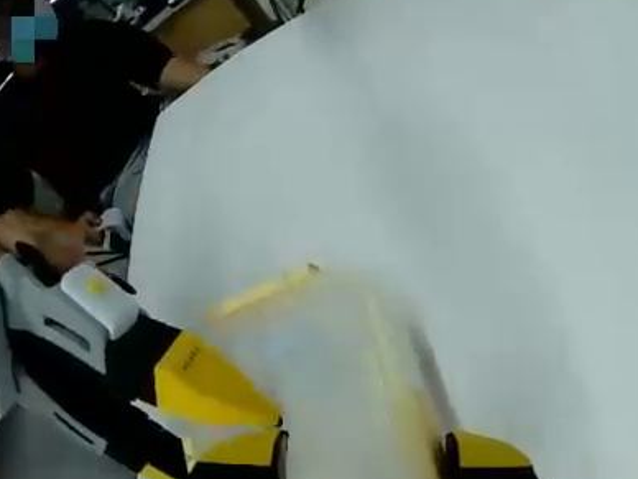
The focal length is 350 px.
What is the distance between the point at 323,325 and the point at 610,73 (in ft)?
0.99

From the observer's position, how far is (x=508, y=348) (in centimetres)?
15.6

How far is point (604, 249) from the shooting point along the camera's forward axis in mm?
147

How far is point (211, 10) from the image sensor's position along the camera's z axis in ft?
4.54

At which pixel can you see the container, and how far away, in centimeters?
(328, 356), 20.1 centimeters

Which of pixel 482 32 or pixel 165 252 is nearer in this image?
pixel 482 32

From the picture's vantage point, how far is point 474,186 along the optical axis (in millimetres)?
203

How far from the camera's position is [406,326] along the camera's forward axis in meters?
0.19

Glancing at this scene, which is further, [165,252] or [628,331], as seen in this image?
[165,252]

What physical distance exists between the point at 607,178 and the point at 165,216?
1.319ft

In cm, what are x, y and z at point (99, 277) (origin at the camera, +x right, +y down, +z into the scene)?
(-8.0, 1.2, 10.6)

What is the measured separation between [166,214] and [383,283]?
26.3 cm

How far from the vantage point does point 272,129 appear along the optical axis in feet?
1.07

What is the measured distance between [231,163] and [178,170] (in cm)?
9.5

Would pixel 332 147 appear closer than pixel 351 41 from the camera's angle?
Yes

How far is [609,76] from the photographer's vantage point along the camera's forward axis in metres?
0.18

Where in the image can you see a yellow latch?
(265, 292)

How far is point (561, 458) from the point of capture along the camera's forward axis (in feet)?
0.38

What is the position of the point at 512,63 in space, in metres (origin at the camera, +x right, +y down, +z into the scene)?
(0.154, -0.152, 0.229)
